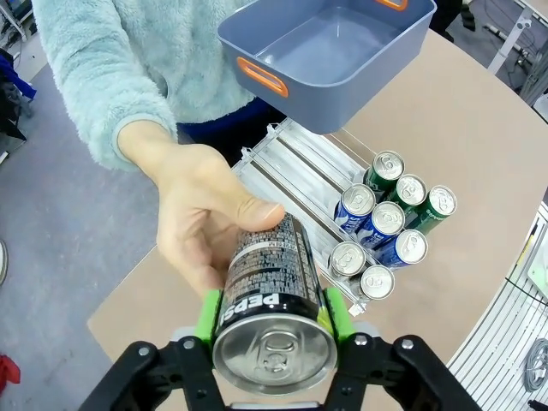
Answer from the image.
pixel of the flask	no flask visible
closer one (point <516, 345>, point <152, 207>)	point <516, 345>
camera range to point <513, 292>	627 mm
